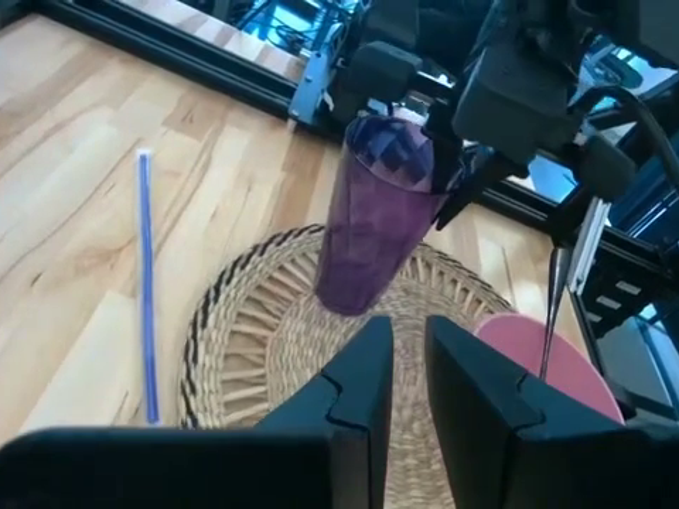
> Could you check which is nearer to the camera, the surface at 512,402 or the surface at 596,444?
The surface at 596,444
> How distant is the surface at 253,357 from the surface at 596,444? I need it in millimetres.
336 mm
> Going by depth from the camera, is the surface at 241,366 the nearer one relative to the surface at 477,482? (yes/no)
No
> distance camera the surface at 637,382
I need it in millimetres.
1758 mm
